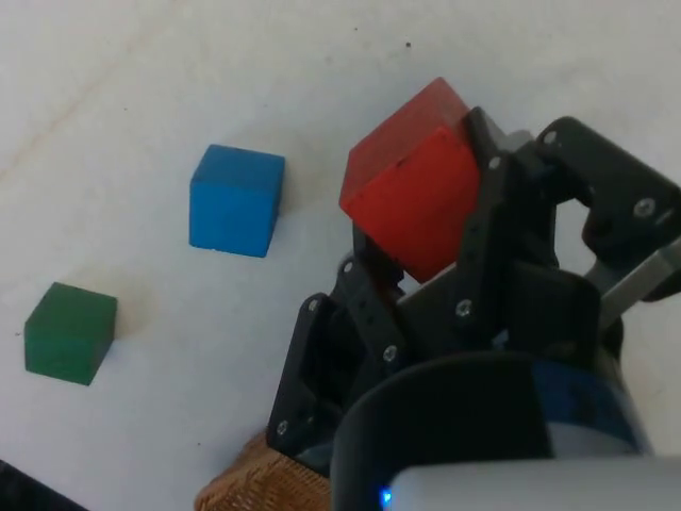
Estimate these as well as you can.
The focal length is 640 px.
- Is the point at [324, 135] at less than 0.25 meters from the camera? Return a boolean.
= false
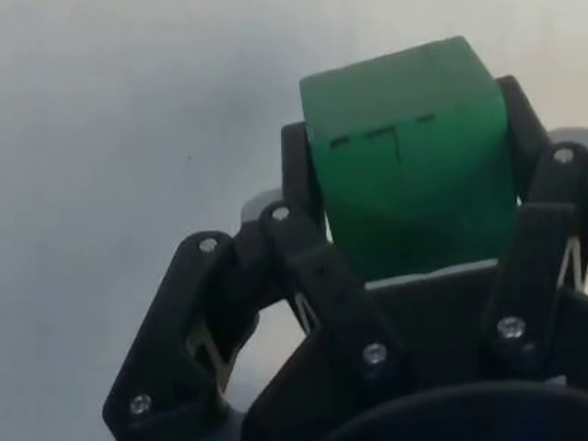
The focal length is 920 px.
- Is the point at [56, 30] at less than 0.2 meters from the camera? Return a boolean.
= false
